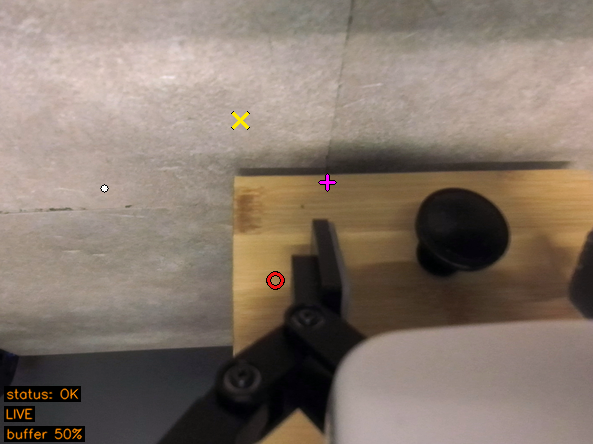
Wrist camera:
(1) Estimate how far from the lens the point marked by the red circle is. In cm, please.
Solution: Around 16.2 cm.
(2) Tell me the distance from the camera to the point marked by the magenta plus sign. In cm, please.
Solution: Around 18.2 cm.
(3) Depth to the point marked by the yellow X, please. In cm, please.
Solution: Around 16.3 cm.
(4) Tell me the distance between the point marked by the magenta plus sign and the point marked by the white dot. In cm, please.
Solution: Around 10.1 cm.
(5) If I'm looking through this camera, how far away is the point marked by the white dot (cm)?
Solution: Around 19.7 cm.
